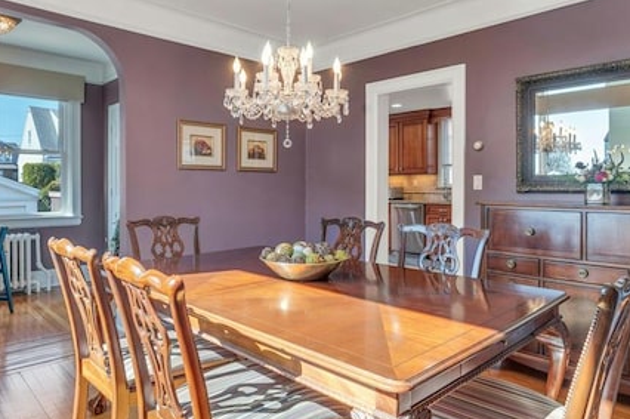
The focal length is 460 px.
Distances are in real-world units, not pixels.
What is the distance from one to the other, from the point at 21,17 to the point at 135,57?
0.80 m

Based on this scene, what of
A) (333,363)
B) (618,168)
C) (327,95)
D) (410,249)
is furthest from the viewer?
(410,249)

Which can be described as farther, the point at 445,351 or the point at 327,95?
the point at 327,95

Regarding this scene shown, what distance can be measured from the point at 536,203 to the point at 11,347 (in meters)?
3.84

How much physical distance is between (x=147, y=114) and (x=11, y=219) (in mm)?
2403

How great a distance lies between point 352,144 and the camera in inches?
180

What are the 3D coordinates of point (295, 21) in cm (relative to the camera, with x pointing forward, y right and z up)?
(410, -18, 168)

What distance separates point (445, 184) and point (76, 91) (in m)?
5.57

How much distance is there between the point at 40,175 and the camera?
5.29m

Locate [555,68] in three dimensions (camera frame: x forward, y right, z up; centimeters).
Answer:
(321, 166, 97)

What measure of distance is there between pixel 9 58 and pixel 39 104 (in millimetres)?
581

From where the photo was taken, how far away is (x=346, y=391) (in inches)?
46.8

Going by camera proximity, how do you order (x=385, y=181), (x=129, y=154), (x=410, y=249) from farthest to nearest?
(x=410, y=249), (x=385, y=181), (x=129, y=154)

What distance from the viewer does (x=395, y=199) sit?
815 centimetres

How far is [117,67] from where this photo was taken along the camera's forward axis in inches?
144

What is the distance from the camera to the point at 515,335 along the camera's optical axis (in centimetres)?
148

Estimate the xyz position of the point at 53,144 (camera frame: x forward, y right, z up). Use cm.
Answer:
(542, -312, 78)

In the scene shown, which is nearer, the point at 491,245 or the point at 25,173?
the point at 491,245

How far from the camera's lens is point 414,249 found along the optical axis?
7.17 m

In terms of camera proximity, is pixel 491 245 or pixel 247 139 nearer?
pixel 491 245

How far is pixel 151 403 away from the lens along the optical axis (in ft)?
4.84

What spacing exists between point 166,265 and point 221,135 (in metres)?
2.04

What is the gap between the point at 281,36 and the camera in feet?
14.7
